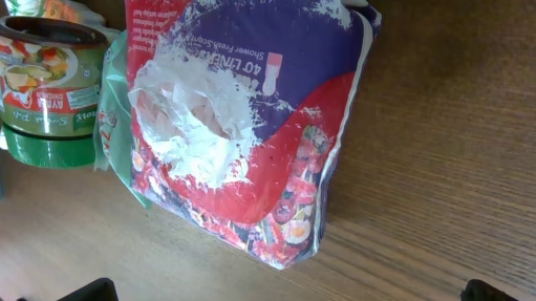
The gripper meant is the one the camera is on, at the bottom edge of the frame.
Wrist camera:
Query: How far is the green packet @ (112, 136) from where the picture was taken in m? Round it.
Result: 0.21 meters
Query: How far apart sideways are the gripper tips and the green packet @ (112, 136), and in what direction in m? Round it.
Result: left by 0.11 meters
